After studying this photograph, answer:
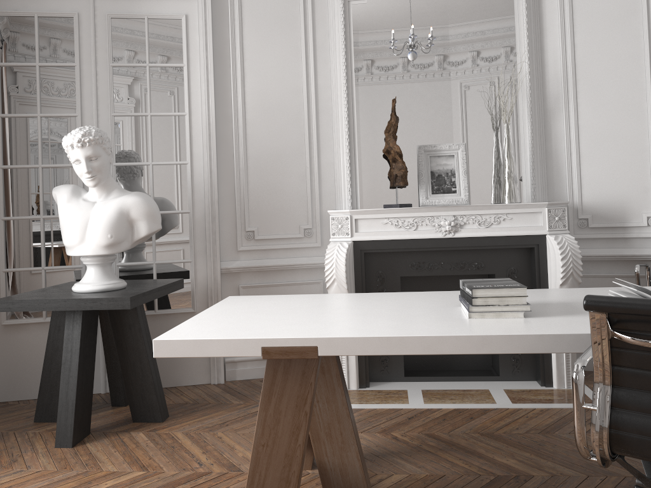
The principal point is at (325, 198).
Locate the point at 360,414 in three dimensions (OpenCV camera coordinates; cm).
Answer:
(20, 120, 313)

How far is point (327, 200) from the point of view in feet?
13.2

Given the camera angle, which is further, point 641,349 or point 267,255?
point 267,255

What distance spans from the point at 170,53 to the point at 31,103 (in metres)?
0.95

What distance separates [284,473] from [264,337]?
0.47 metres

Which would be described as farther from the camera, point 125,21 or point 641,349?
point 125,21

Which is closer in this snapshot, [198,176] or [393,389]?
[393,389]

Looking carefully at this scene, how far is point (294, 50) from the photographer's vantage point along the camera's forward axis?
4021 mm

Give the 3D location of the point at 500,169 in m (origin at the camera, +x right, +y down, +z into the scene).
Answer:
(1.21, -0.20, 3.88)

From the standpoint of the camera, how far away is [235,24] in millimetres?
3957

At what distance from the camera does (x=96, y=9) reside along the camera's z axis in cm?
375

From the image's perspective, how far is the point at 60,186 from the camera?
3270 mm

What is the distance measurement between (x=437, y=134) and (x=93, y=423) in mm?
2806

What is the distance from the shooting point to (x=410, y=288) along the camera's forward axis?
12.9 ft

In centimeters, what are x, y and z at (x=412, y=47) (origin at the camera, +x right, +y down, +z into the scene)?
(62, -106, 396)

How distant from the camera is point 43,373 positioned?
10.5ft

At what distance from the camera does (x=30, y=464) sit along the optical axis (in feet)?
8.69

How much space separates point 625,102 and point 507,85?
76 centimetres

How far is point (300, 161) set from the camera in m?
4.01

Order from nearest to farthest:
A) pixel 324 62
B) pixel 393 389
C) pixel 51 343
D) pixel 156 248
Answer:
pixel 51 343 < pixel 393 389 < pixel 156 248 < pixel 324 62

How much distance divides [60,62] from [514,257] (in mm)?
3228

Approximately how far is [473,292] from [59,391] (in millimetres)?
2213

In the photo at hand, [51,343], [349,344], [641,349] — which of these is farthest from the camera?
[51,343]
